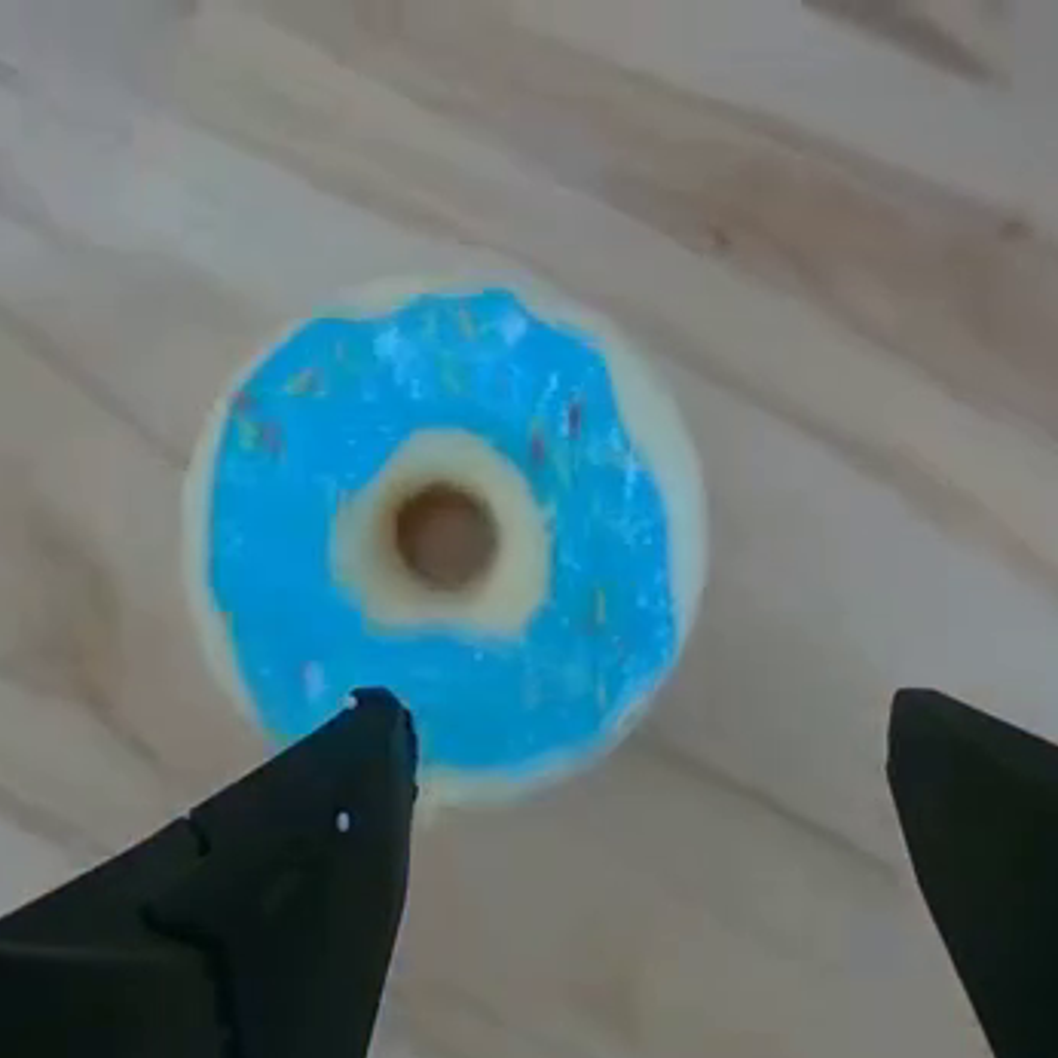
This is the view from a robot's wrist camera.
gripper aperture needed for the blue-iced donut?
The blue-iced donut is roughly 3.1 in across.

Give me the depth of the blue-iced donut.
The distance between the lens and the blue-iced donut is 5.8 in.

